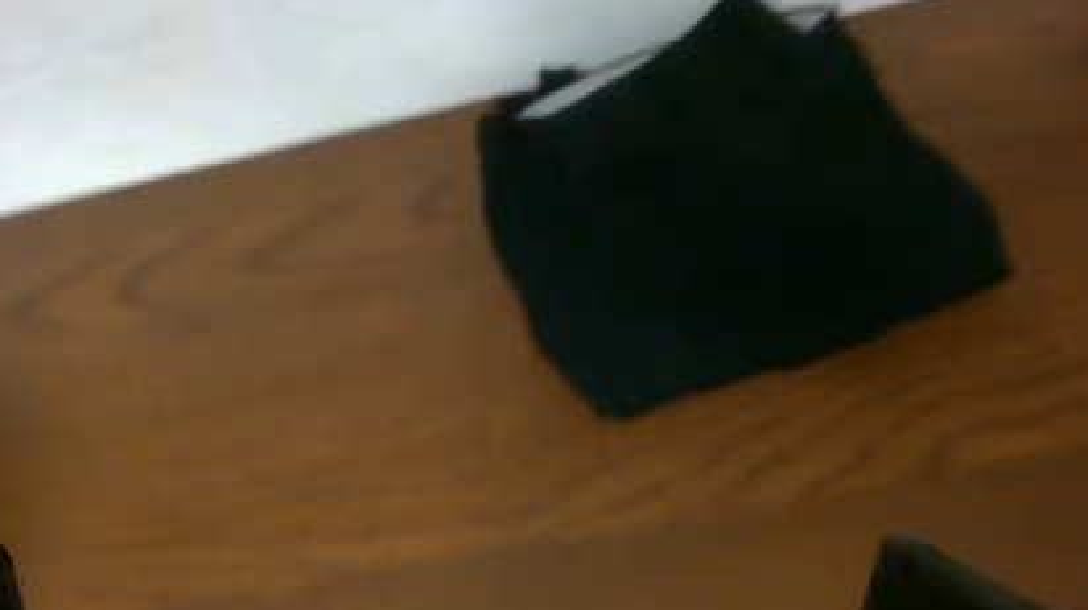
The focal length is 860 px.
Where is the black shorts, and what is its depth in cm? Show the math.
Pixel: (735, 196)
Endpoints: (515, 290), (901, 118)
Size in pixels = sqrt((901 - 515)**2 + (290 - 118)**2) = 423 px
Physical size ~ 26.7 cm
Depth = focal length * physical size / size in pixels = 860 * 26.7 / 423 = 54.3 cm
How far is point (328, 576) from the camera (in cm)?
52.5
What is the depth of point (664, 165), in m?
0.570
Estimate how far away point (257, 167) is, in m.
0.703
